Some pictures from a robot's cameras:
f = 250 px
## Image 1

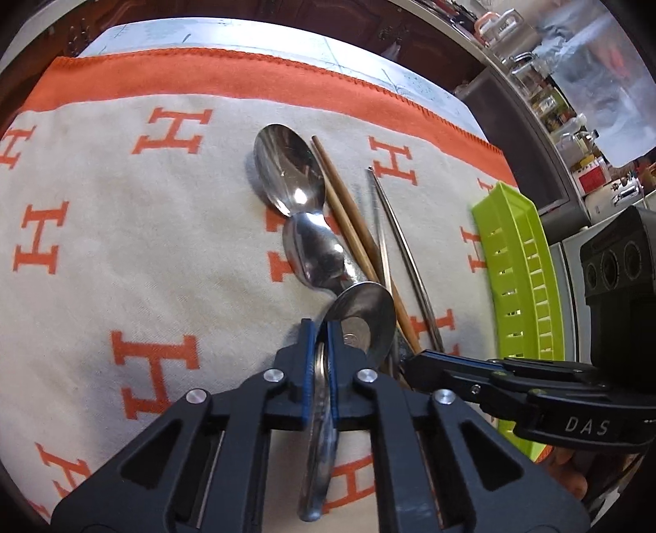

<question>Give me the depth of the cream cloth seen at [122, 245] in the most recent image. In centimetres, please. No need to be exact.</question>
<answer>10</answer>
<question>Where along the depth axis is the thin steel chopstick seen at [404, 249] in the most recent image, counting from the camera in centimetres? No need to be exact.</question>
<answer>17</answer>
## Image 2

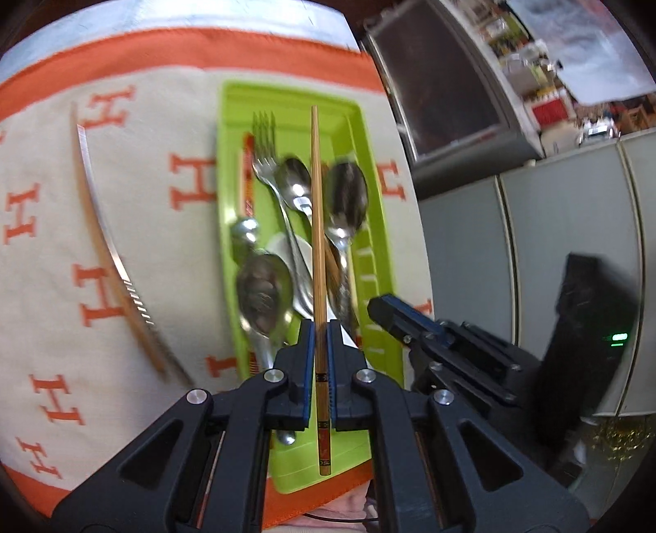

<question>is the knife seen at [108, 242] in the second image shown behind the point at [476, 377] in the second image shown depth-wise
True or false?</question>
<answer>True.</answer>
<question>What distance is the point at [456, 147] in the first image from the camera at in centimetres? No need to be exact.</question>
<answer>27</answer>
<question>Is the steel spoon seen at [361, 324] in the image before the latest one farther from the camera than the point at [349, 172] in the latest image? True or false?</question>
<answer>False.</answer>
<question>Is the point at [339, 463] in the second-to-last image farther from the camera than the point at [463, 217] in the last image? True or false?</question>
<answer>False.</answer>
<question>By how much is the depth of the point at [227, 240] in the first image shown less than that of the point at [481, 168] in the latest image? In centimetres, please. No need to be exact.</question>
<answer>38</answer>
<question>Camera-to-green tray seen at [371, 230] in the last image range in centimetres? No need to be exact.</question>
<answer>19</answer>
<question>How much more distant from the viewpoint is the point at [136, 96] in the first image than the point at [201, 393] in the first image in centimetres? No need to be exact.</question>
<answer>6</answer>
